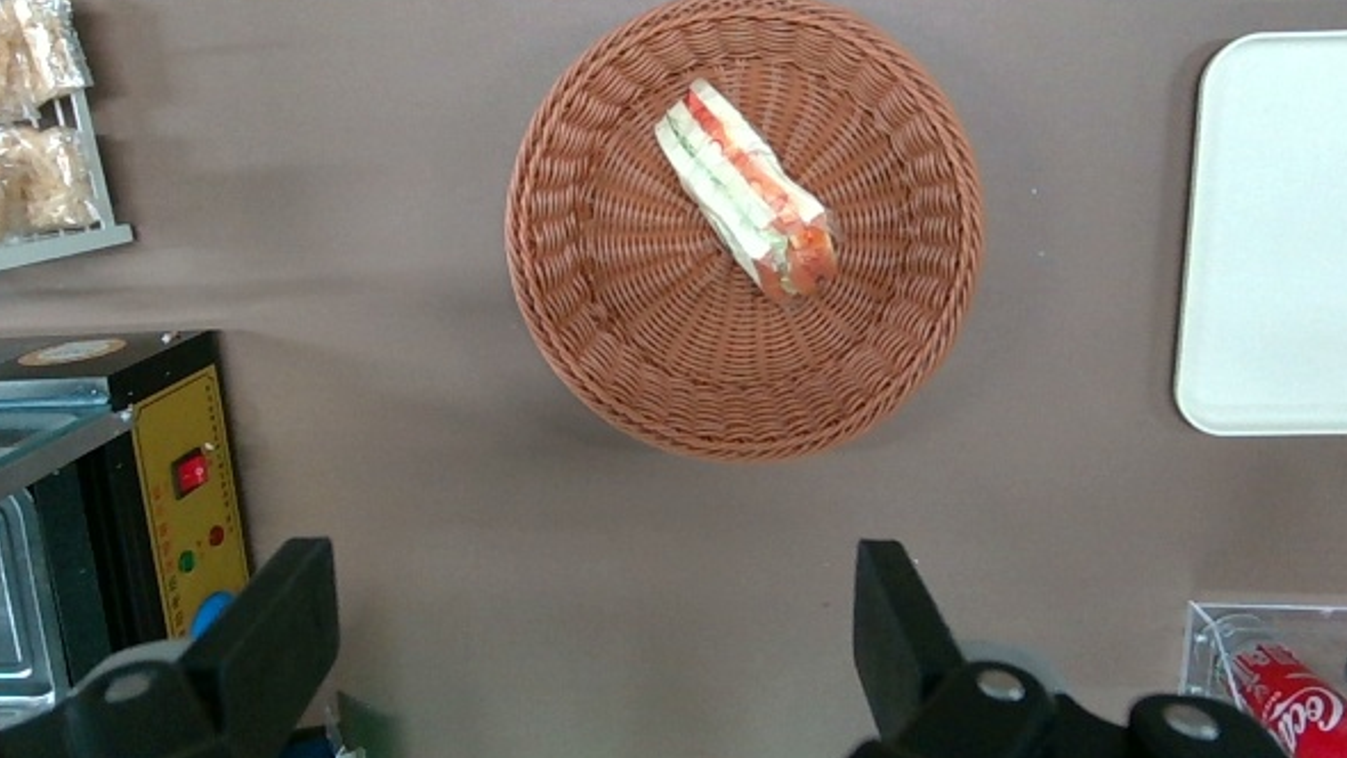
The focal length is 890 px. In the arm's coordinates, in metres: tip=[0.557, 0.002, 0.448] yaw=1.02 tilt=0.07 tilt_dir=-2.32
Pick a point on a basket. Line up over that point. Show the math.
Basket: at (594, 281)
Where the gripper would land: (692, 247)
Offset right in the image ~ -0.065 m
Offset up in the image ~ -0.022 m
Image right, in the arm's axes = (cos(yaw), sin(yaw)) = (cos(1.02), sin(1.02)) = (0.523, 0.852)
Image up, in the arm's axes = (-sin(yaw), cos(yaw)) = (-0.852, 0.523)
Move = offset right * image right + offset up * image up = -0.065 * (0.523, 0.852) + (-0.022) * (-0.852, 0.523) = (-0.015, -0.067) m
Target = tip + move = (0.557, 0.002) + (-0.015, -0.067) = (0.542, -0.065) m
Length of the move = sqrt((-0.015)**2 + (-0.067)**2) = 0.069 m
Lined up before moving (within 0.02 m)? 0.069 >= 0.02, so no
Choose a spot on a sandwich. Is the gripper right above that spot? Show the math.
Sandwich: at (747, 188)
Where the gripper would land: (692, 247)
Offset right in the image ~ 0.036 m
Offset up in the image ~ 0.045 m
Image right, in the arm's axes = (cos(yaw), sin(yaw)) = (cos(1.02), sin(1.02)) = (0.523, 0.852)
Image up, in the arm's axes = (-sin(yaw), cos(yaw)) = (-0.852, 0.523)
Move = offset right * image right + offset up * image up = 0.036 * (0.523, 0.852) + 0.045 * (-0.852, 0.523) = (-0.020, 0.054) m
Target = tip + move = (0.557, 0.002) + (-0.020, 0.054) = (0.537, 0.056) m
Length of the move = sqrt((-0.020)**2 + 0.054**2) = 0.058 m
Lined up (within 0.02 m)? 0.058 >= 0.02, so no
